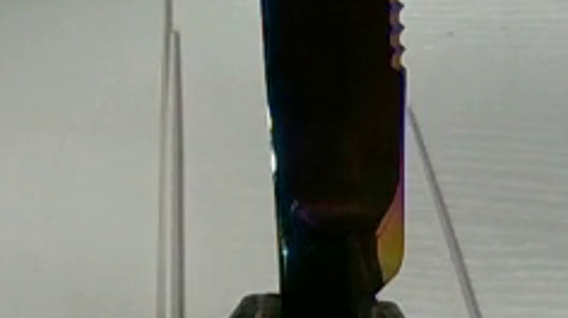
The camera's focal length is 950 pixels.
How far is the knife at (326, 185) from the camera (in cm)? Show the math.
Real span ≈ 1.8 cm
Opposite edges: (274, 188), (402, 183)
Apparent span = √((402 − 274)² + (188 − 183)²) = 128 px
Distance = focal length × real span ÷ apparent span = 950 × 1.8 ÷ 128 = 13.4 cm
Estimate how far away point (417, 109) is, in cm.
34.3
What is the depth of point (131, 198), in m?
0.408
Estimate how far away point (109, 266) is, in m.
0.417
